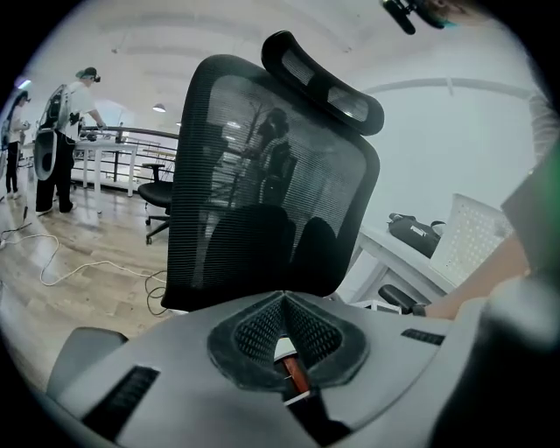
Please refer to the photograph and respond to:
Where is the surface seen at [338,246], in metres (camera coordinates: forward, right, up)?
(0.346, 0.150, -0.058)

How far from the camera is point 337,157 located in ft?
0.937

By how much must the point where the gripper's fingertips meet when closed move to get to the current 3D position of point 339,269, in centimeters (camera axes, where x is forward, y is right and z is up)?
(26.0, 15.9, -7.8)

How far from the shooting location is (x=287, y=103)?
0.664ft

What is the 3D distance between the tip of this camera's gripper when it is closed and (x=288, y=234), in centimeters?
15.1

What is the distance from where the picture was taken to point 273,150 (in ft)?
0.690

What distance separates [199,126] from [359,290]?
3.908 feet

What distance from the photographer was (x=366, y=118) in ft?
0.858

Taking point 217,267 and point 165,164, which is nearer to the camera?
point 217,267

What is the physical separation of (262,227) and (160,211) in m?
2.013

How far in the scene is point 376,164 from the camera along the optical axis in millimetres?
347

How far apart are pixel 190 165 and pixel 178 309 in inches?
9.75

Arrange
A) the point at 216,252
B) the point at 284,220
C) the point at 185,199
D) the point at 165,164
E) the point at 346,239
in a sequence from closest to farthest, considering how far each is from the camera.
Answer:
1. the point at 185,199
2. the point at 216,252
3. the point at 284,220
4. the point at 346,239
5. the point at 165,164

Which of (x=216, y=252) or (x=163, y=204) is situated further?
(x=163, y=204)

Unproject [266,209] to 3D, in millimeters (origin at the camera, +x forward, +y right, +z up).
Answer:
(226, -29, 27)

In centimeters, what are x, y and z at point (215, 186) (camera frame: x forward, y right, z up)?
(17.8, -9.9, 5.6)

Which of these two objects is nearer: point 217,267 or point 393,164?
point 217,267

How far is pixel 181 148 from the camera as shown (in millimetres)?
143

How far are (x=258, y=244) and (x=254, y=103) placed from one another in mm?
246

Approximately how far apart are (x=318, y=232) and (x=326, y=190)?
98mm

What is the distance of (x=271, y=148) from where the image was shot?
0.208 metres

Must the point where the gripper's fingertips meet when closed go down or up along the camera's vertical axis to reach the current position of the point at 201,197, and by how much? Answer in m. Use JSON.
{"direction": "up", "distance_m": 0.094}

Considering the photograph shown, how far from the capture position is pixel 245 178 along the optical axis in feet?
0.647

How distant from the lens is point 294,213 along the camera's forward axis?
0.259 meters

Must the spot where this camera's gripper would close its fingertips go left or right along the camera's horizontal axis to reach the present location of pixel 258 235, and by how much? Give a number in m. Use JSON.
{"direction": "left", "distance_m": 0.051}

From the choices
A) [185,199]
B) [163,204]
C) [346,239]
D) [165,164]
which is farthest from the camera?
[165,164]

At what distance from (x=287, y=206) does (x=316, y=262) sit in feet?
0.541
